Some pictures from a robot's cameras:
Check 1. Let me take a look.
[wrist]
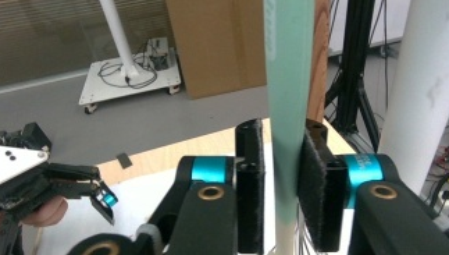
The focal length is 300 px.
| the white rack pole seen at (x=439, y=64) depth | 0.08 meters |
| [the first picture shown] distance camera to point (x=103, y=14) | 2.31 meters |
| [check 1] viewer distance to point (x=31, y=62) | 2.38 meters |
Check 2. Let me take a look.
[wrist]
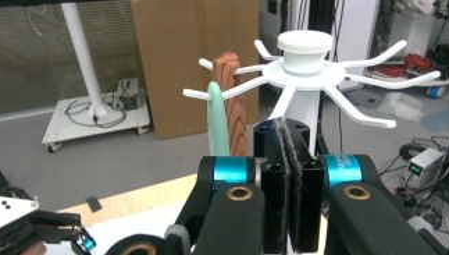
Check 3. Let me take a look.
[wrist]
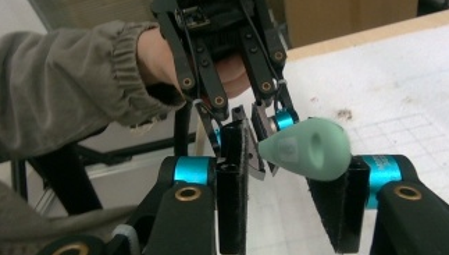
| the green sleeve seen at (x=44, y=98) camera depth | 0.31 meters |
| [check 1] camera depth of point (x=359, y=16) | 1.19 meters |
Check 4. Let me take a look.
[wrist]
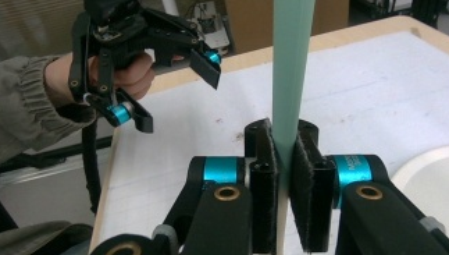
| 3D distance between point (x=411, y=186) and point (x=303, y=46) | 0.25 meters |
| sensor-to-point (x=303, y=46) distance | 0.07 meters |
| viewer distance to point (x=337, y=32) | 0.60 meters |
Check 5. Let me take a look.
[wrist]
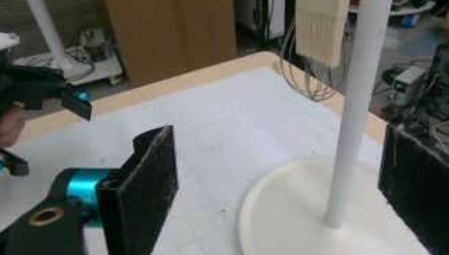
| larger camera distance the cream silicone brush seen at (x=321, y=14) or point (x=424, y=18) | point (x=424, y=18) |
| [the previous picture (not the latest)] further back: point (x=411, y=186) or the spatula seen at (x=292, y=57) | point (x=411, y=186) |
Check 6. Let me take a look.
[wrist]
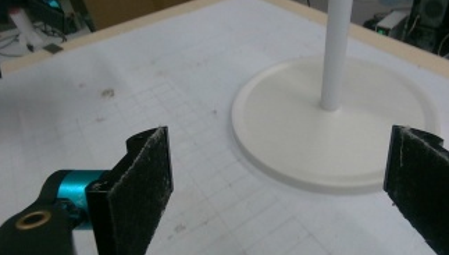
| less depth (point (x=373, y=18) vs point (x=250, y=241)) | point (x=250, y=241) |
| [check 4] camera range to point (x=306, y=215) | 0.08 meters |
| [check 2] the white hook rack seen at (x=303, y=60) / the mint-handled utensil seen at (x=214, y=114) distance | 0.05 meters |
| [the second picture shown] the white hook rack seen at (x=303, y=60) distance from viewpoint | 0.13 meters |
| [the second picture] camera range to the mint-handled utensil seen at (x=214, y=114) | 0.13 meters |
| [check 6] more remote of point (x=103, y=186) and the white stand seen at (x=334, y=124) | the white stand seen at (x=334, y=124) |
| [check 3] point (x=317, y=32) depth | 1.76 meters |
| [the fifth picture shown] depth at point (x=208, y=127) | 0.50 meters |
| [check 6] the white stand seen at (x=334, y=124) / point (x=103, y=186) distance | 0.26 meters |
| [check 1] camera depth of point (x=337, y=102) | 1.48 meters |
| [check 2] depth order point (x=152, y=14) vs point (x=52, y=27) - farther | point (x=52, y=27) |
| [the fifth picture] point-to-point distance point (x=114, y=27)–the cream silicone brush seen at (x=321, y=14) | 1.79 meters |
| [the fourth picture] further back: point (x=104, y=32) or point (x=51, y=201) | point (x=51, y=201) |
